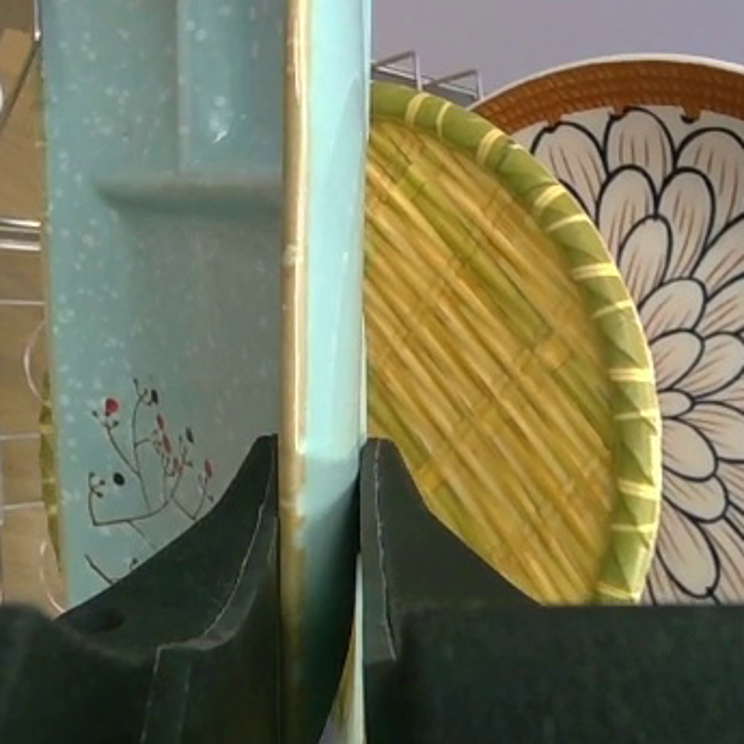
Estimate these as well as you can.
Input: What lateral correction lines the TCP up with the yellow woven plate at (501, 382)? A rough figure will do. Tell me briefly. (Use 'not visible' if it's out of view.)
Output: That's 0.04 metres right.
